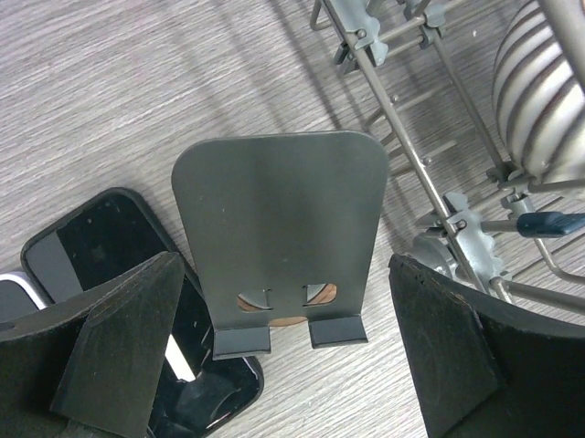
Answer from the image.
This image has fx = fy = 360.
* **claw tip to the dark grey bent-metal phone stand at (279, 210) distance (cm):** 3.6
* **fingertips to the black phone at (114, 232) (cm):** 11.3
